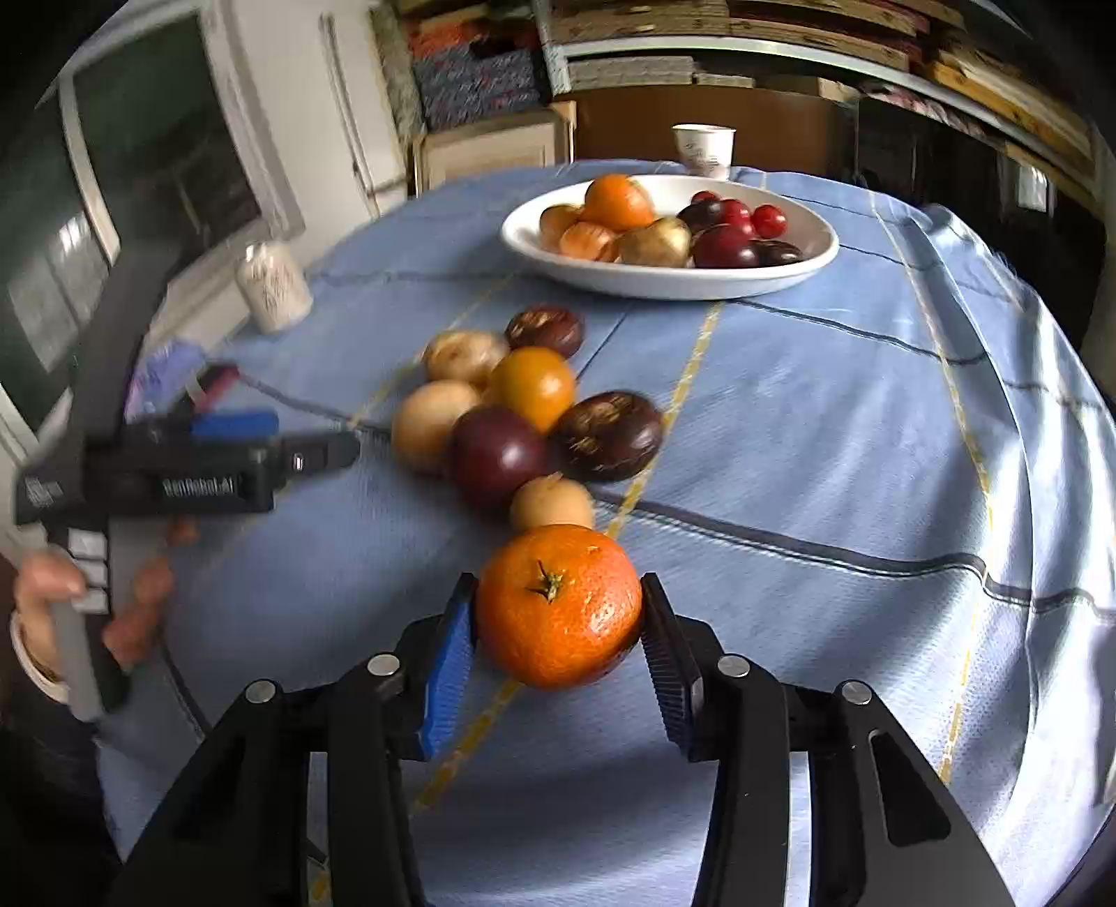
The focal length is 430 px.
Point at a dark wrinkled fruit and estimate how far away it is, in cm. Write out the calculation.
Location: (610, 436)
Edges: (563, 459), (659, 413)
Size in pixels = √((659 - 563)² + (459 - 413)²) = 106 px
Real size ≈ 4.1 cm
Depth = focal length · real size / size in pixels = 430 · 4.1 / 106 = 16.6 cm
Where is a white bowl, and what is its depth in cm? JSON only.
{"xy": [672, 193], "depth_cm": 34.8}
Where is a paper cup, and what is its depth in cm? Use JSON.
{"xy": [703, 146], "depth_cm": 37.0}
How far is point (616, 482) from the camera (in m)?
0.169
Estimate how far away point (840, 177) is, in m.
0.803
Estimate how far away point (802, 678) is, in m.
0.107
